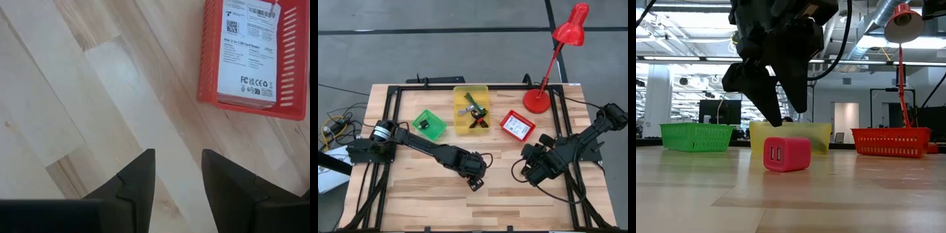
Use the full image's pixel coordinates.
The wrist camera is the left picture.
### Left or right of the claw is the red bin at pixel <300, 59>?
Right

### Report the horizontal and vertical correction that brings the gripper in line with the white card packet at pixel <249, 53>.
Right 8.8cm, up 4.1cm

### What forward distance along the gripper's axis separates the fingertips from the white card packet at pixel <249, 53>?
14.7cm

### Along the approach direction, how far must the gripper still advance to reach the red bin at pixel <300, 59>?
14.5cm

